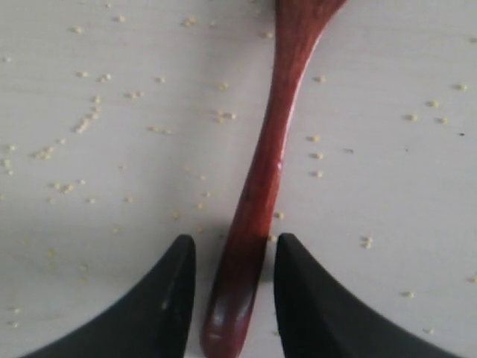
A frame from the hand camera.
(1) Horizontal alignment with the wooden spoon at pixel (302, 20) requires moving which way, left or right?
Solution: The wooden spoon at pixel (302, 20)? right.
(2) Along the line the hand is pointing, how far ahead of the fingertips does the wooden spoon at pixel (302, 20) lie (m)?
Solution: Looks like 0.017 m.
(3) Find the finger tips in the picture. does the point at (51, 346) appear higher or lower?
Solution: The point at (51, 346) is lower in the picture.
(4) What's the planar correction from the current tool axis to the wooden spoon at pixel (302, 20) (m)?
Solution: Go 0.020 m right and 0.073 m up.
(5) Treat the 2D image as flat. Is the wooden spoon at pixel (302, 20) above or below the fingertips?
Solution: In the 2D image, the wooden spoon at pixel (302, 20) is above the fingertips.
